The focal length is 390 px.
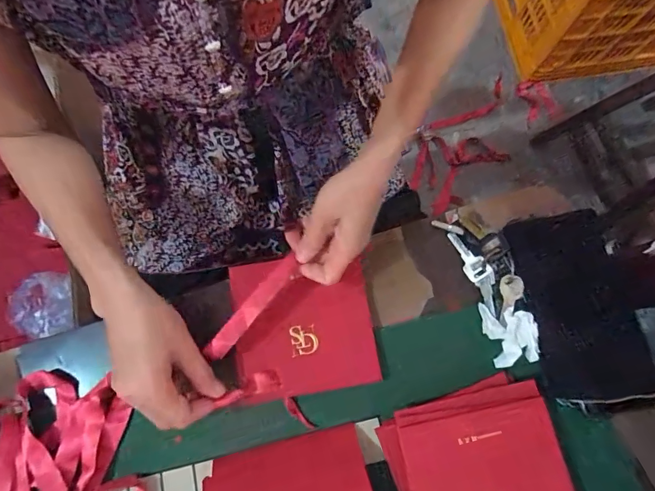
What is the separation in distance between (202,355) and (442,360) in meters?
0.245

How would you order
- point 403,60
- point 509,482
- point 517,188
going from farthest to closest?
point 517,188 > point 403,60 > point 509,482

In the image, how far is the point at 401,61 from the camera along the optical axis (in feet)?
1.293

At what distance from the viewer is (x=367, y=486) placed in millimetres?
343

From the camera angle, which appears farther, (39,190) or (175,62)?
(39,190)

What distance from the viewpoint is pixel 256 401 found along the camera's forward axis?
0.381 meters

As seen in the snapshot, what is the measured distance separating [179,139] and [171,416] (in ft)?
1.018

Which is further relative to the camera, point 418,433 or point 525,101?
point 525,101

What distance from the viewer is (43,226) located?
72.2 centimetres

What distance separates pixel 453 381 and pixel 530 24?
101.0cm

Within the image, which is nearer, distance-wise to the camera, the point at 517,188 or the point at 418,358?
the point at 418,358

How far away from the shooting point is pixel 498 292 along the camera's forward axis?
1.376ft

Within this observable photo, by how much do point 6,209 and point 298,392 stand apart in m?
0.744

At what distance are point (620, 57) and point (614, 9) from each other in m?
0.150

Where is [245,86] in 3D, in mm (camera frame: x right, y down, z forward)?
(-78, -152, 376)

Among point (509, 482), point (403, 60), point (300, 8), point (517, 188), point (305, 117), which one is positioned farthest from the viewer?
point (517, 188)

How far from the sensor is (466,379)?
40.4cm

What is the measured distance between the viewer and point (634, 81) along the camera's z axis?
1.002 metres

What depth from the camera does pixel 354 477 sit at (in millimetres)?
350

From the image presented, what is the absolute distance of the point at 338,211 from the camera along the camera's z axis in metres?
0.342

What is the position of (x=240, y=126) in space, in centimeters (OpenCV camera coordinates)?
(-10.2, -13.9, 46.2)

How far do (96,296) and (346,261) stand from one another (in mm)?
221

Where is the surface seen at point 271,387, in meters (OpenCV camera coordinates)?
(-0.054, 0.138, 0.385)
